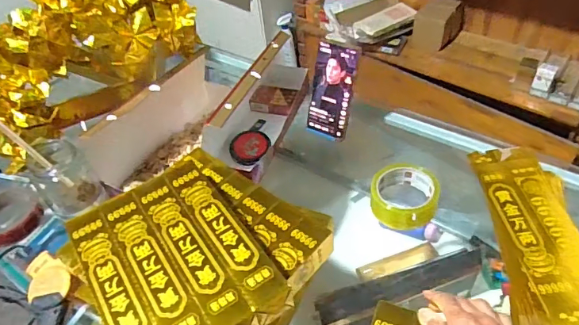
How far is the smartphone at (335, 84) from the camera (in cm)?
74.2
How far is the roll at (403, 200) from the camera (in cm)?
65.0
